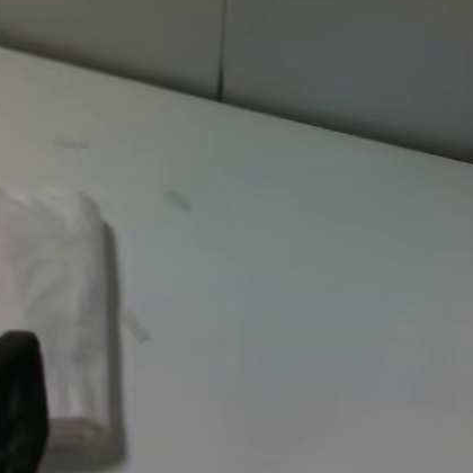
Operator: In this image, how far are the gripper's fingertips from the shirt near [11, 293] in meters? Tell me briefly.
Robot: 0.444m, roughly.
